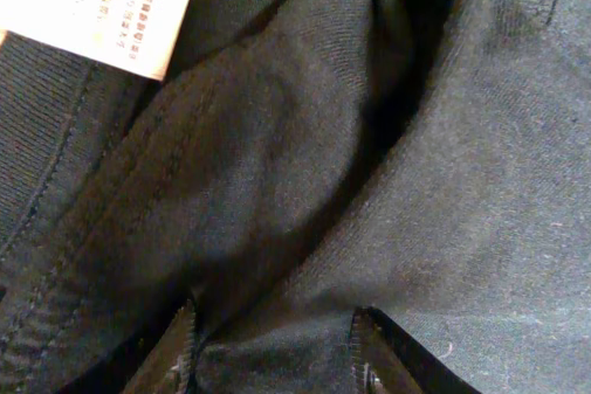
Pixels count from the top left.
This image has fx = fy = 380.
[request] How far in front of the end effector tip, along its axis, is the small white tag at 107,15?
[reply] 1.3 centimetres
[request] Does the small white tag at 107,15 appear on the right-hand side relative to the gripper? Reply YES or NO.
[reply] NO
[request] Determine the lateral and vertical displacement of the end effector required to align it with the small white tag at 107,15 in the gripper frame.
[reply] left 3.3 centimetres / up 6.9 centimetres
